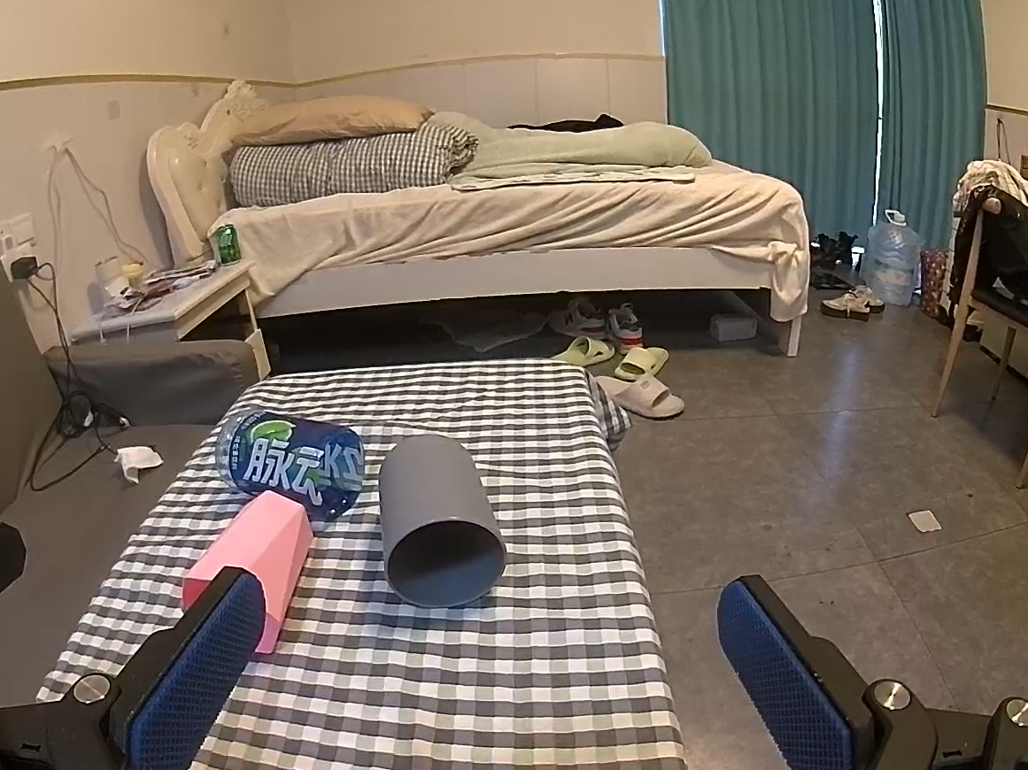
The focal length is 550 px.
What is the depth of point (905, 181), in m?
2.548
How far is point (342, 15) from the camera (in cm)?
241.2
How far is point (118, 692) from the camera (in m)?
0.062
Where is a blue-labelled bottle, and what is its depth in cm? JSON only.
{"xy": [314, 463], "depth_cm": 36.7}
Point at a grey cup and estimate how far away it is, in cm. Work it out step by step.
Pixel: (442, 542)
Endpoints: (430, 435), (450, 606)
Span in the image = √((450 - 430)² + (606 - 435)²) = 172 px
Actual span ≈ 11.2 cm
Distance from the camera = focal length × actual span / span in the image = 550 × 11.2 / 172 = 35.8 cm
